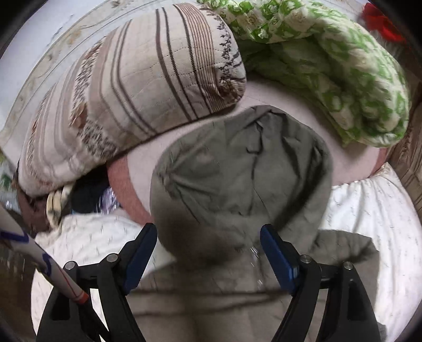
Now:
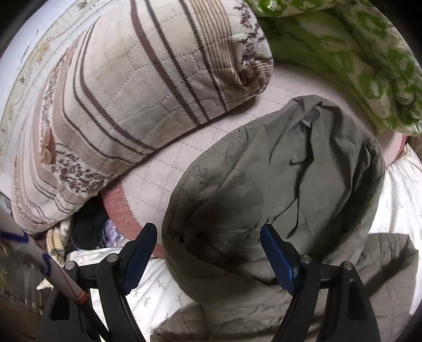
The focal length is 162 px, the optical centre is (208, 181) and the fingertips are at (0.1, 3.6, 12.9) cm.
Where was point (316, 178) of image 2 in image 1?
[269, 166]
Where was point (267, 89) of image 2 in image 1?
[244, 99]
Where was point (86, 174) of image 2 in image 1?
[104, 141]
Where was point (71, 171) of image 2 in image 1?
[92, 137]
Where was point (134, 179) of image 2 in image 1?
[137, 153]
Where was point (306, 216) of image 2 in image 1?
[260, 195]
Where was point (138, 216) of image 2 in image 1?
[135, 183]
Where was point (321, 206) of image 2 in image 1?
[274, 190]
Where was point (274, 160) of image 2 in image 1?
[232, 147]
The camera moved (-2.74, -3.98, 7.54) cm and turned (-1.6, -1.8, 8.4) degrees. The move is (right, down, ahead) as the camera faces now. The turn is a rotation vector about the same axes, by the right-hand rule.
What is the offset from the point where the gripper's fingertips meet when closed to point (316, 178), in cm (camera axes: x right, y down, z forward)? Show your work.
Same point in image 1: (269, 166)
Lens distortion: too large to triangulate
Estimated depth ≈ 15.5 cm
Right of the camera ≈ 12.4 cm
Down from the camera ≈ -0.3 cm
From the fingertips = (right, down, depth) − fingertips = (12.4, -0.3, 15.5) − (0.1, 3.6, 12.9) = (12.3, -3.9, 2.6) cm
If I closed now, would that point be between the fingertips? no
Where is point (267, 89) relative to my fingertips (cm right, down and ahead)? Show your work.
Same point in image 1: (244, 99)
Lens distortion: too large to triangulate
Estimated depth ≈ 19.4 cm
Right of the camera ≈ 8.4 cm
Down from the camera ≈ -13.2 cm
From the fingertips = (right, down, depth) − fingertips = (8.4, -13.2, 19.4) − (0.1, 3.6, 12.9) = (8.3, -16.8, 6.5) cm
If I closed now, would that point be between the fingertips? no
